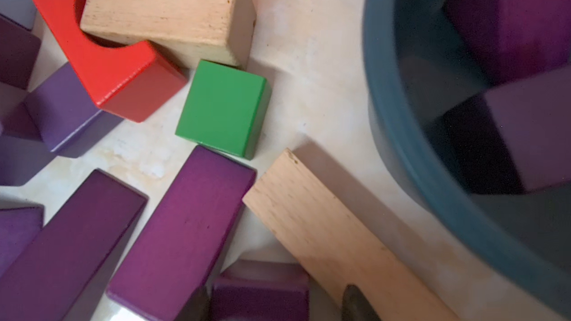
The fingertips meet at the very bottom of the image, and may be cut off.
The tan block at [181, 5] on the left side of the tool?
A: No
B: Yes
B
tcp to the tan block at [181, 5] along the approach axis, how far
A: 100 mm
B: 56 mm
B
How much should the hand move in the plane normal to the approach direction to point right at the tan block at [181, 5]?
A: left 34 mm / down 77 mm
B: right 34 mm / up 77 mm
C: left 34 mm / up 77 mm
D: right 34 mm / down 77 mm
C
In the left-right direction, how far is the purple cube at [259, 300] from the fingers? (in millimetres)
left 4 mm
